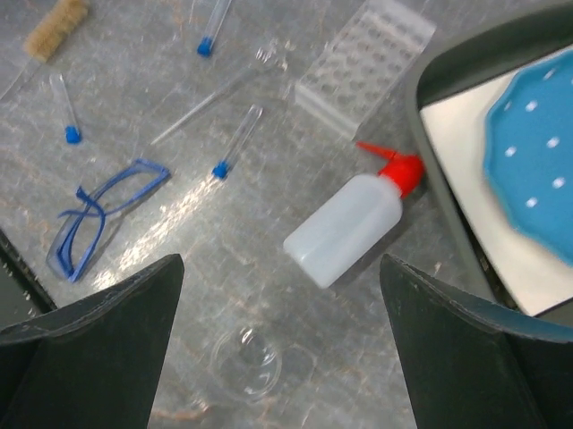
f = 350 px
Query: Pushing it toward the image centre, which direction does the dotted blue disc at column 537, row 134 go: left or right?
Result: left
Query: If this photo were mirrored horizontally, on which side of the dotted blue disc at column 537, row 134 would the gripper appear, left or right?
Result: right
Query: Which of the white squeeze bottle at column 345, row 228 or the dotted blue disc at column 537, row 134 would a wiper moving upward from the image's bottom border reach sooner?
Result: the white squeeze bottle
